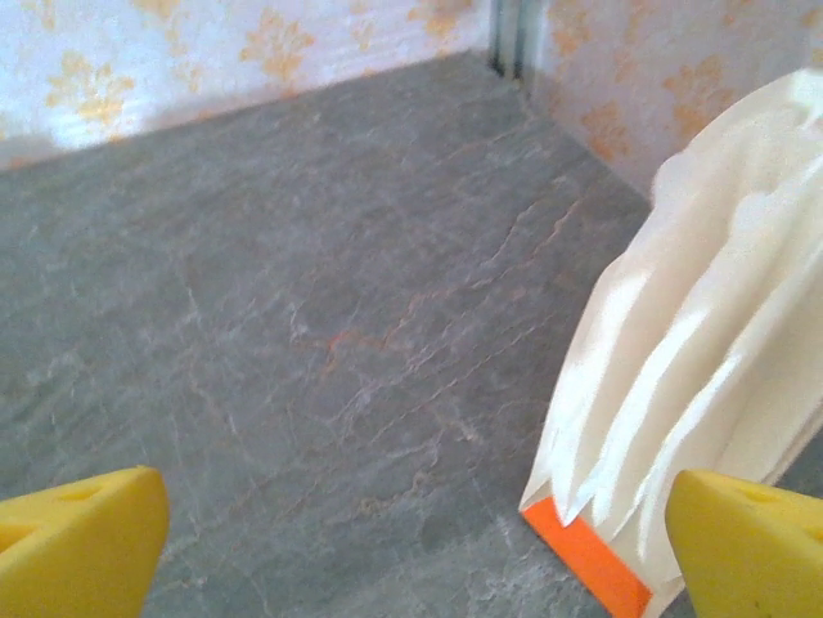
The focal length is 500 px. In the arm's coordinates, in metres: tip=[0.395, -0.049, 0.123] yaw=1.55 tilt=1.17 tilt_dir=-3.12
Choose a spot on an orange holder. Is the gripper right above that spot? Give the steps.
Orange holder: pixel (594, 561)
Going straight down, the gripper lands at: (445, 608)
Offset right in the picture ~ 0.054 m
Offset up in the picture ~ 0.013 m
Picture right, in the arm's axes = (cos(yaw), sin(yaw)) = (cos(1.55), sin(1.55)) = (0.021, 1.000)
Picture up, in the arm's axes = (-sin(yaw), cos(yaw)) = (-1.000, 0.021)
Move = offset right * picture right + offset up * picture up = 0.054 * (0.021, 1.000) + 0.013 * (-1.000, 0.021) = (-0.012, 0.054) m
Target = tip + move = (0.395, -0.049) + (-0.012, 0.054) = (0.383, 0.005) m
Length of the move = sqrt((-0.012)**2 + 0.054**2) = 0.055 m
Lined up (within 0.02 m)? 0.055 >= 0.02, so no
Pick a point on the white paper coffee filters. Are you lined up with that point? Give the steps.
White paper coffee filters: pixel (727, 310)
Going straight down, the gripper lands at: (445, 608)
Offset right in the picture ~ 0.085 m
Offset up in the picture ~ 0.055 m
Picture right, in the arm's axes = (cos(yaw), sin(yaw)) = (cos(1.55), sin(1.55)) = (0.021, 1.000)
Picture up, in the arm's axes = (-sin(yaw), cos(yaw)) = (-1.000, 0.021)
Move = offset right * picture right + offset up * picture up = 0.085 * (0.021, 1.000) + 0.055 * (-1.000, 0.021) = (-0.053, 0.086) m
Target = tip + move = (0.395, -0.049) + (-0.053, 0.086) = (0.342, 0.037) m
Length of the move = sqrt((-0.053)**2 + 0.086**2) = 0.101 m
Lined up (within 0.02 m)? 0.101 >= 0.02, so no
